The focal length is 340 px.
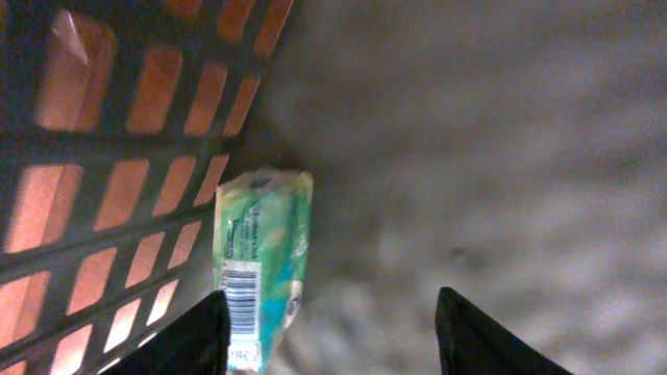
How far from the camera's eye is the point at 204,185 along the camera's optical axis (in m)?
0.154

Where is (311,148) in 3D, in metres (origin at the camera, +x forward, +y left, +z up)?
(0.165, 0.011, 0.019)

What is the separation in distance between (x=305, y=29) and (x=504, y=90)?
92mm

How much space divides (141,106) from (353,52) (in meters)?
0.093

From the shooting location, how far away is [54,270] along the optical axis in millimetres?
102

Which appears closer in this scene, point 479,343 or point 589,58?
point 479,343

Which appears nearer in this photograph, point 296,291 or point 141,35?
point 141,35

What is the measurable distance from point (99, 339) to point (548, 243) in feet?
0.653

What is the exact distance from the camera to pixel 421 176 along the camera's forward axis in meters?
0.158

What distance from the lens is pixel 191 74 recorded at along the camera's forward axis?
111 millimetres

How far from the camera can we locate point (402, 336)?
17.3 centimetres

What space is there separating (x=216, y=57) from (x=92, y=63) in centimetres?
4.4

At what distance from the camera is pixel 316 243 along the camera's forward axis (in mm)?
173

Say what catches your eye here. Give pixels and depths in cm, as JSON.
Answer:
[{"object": "green packet", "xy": [261, 240], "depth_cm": 12.4}]

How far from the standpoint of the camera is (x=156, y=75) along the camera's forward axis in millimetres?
99

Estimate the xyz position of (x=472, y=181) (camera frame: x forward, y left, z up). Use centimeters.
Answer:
(15.4, -6.3, 0.3)

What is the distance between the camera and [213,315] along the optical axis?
8.5cm

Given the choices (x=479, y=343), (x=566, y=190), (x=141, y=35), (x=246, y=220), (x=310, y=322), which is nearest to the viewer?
(x=479, y=343)
